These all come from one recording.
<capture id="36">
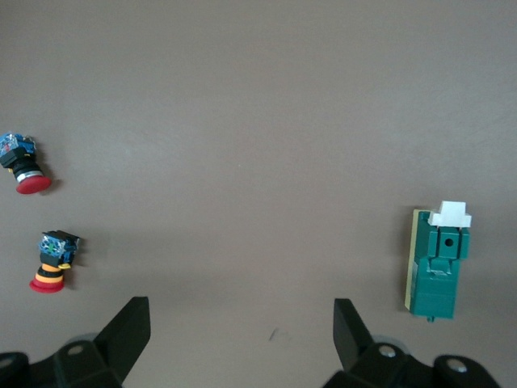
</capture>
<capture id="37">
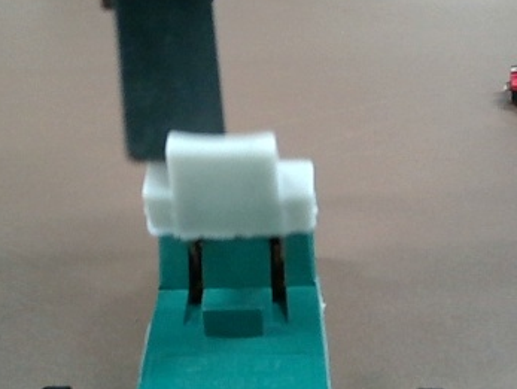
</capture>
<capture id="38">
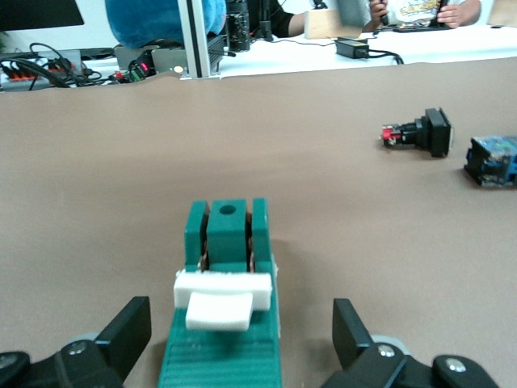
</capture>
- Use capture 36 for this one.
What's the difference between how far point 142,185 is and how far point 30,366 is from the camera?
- ~12.1 inches
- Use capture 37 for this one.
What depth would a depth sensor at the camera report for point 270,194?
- ~5.3 inches
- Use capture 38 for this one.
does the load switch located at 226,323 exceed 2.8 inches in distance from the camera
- yes
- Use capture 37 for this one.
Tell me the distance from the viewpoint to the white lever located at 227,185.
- ~5.2 inches
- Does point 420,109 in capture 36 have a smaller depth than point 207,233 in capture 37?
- no
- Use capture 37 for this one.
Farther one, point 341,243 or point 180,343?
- point 341,243
